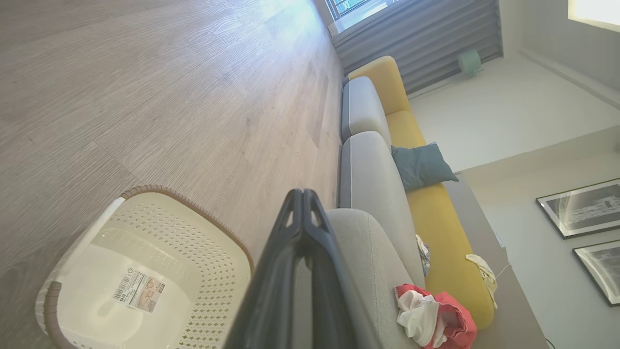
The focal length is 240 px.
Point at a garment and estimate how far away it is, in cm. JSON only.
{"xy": [455, 331], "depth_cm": 51.3}
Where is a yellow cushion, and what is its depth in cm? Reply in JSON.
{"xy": [455, 277], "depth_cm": 133.7}
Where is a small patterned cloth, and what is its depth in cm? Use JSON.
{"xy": [423, 247], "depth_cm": 140.2}
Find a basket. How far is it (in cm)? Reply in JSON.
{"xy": [143, 290], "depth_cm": 42.0}
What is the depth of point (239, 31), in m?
1.061
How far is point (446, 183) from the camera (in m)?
2.138
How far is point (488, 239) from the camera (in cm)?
165.5
